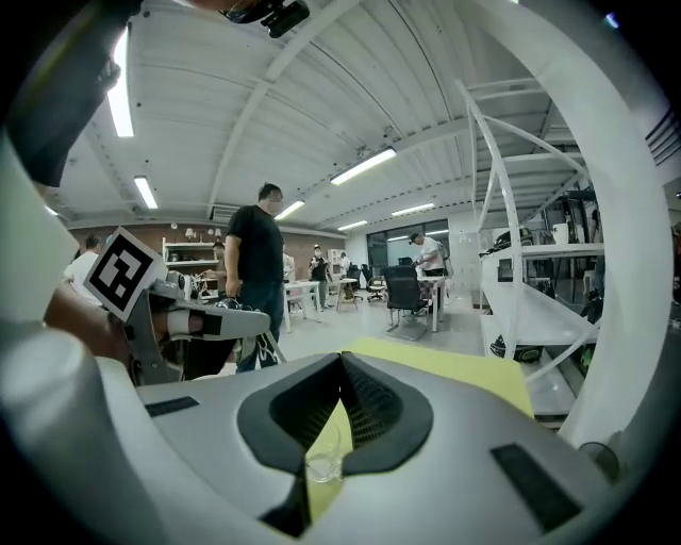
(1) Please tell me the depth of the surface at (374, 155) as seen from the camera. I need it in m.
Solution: 1.930 m
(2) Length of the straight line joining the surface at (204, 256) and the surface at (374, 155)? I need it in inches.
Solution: 171.8 in
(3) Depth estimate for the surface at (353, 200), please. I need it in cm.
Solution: 431.9 cm
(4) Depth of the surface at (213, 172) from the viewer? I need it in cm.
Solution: 215.4 cm
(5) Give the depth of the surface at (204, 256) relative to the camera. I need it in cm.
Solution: 337.7 cm
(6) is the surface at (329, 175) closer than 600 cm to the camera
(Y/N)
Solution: Y
